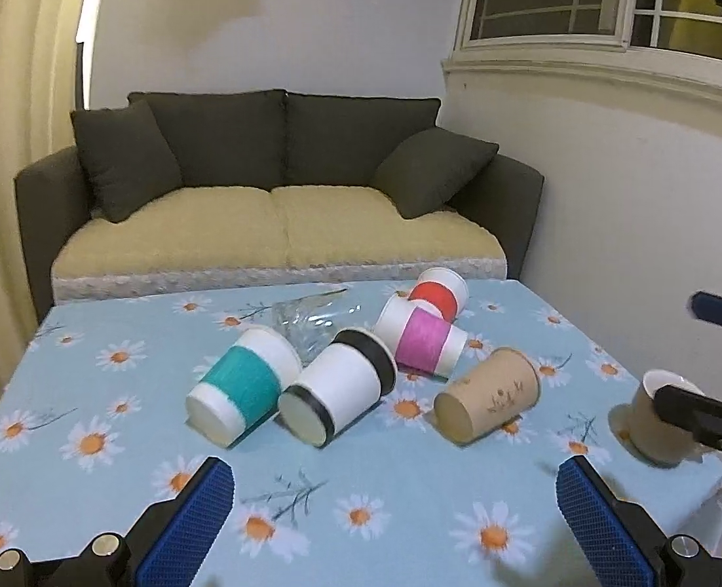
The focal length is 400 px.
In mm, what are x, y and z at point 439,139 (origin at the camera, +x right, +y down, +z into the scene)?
(229, -480, 1168)

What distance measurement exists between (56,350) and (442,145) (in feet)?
3.552

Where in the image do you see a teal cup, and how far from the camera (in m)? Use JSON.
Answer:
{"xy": [241, 394], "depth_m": 0.306}

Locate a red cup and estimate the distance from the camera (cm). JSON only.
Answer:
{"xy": [439, 294], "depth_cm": 48.6}

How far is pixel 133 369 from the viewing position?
38.7 centimetres

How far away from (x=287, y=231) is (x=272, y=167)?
0.471 metres

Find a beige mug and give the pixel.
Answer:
(658, 427)

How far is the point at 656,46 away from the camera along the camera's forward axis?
622mm

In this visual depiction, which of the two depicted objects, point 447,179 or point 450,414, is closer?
point 450,414

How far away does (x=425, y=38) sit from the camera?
1.371m

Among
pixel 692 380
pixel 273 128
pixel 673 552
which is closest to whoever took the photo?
pixel 673 552

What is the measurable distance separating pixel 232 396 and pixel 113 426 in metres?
0.137

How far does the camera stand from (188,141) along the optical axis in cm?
113.7

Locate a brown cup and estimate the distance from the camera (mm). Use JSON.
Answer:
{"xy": [489, 394], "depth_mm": 330}

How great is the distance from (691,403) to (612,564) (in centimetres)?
10.1

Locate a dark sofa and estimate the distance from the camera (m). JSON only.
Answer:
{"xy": [278, 205], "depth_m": 1.093}

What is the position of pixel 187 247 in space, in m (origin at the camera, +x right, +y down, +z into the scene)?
(-0.384, -0.110, 0.835)

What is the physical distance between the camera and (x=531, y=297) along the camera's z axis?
66.0cm

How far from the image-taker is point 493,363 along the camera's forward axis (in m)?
0.357

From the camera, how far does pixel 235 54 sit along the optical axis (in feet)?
4.081

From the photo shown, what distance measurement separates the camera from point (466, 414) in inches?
12.54

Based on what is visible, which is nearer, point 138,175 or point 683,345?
point 683,345

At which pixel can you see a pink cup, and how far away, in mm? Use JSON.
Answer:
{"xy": [420, 344], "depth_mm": 409}
